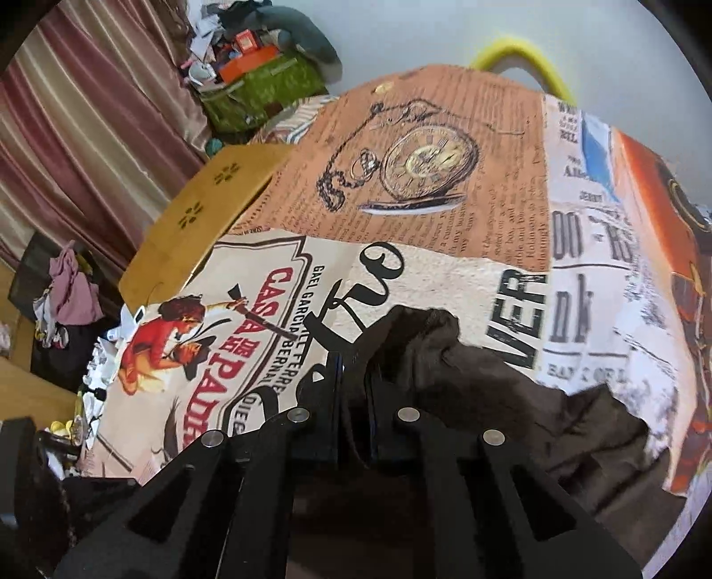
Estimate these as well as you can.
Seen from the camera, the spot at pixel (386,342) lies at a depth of 154 mm.
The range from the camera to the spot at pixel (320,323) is 236 mm.
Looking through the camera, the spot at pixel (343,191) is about 346 mm away.
